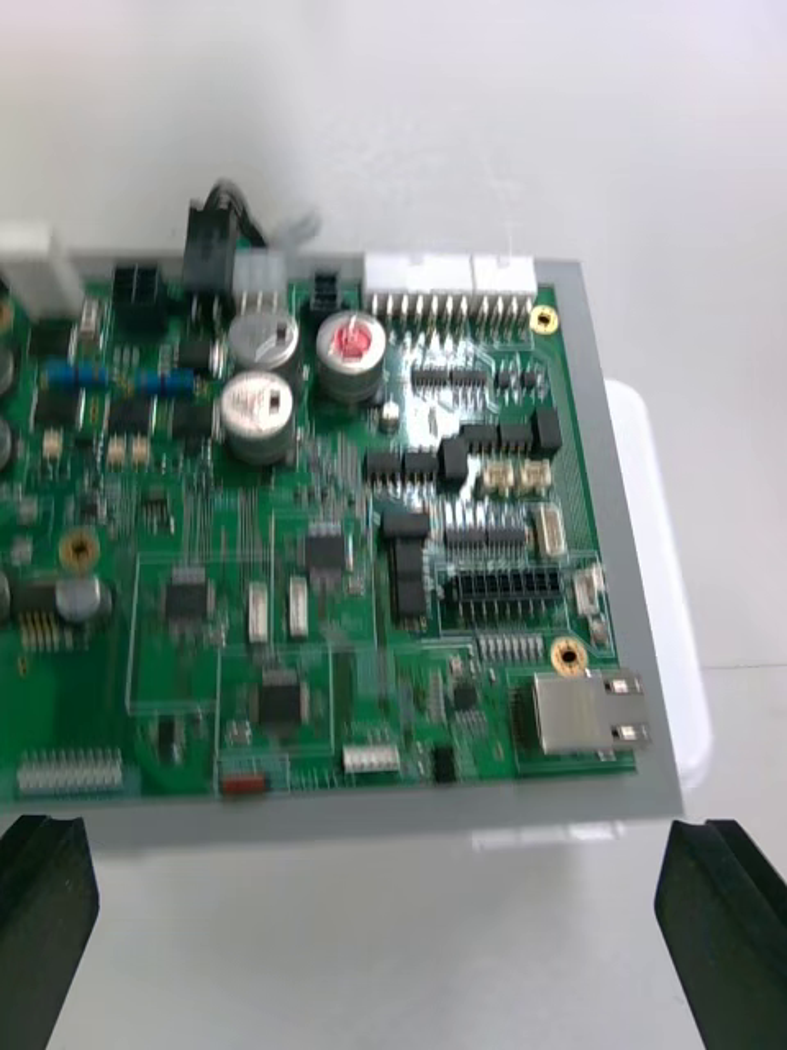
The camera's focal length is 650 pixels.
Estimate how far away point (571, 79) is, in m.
0.461
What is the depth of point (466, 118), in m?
0.437
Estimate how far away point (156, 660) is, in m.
0.149
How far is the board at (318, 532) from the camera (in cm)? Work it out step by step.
True size ≈ 13.0 cm
Edges: (314, 274), (324, 791)
Apparent size = √((324 − 314)² + (791 − 274)²) = 517 px
Depth = focal length × true size / apparent size = 650 × 13.0 / 517 = 16.3 cm
